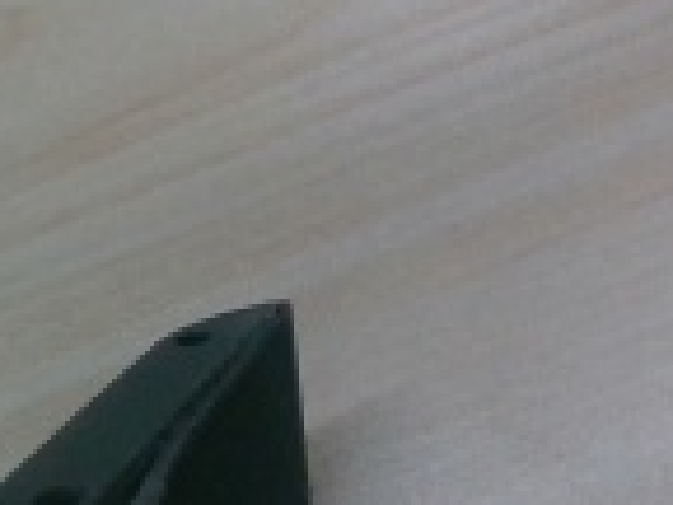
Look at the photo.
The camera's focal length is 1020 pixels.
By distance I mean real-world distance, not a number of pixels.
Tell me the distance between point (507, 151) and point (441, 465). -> 43 mm
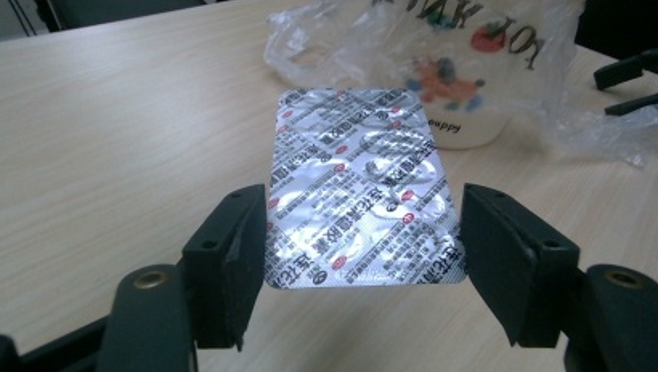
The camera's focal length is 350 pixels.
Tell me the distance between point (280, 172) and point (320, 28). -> 260 mm
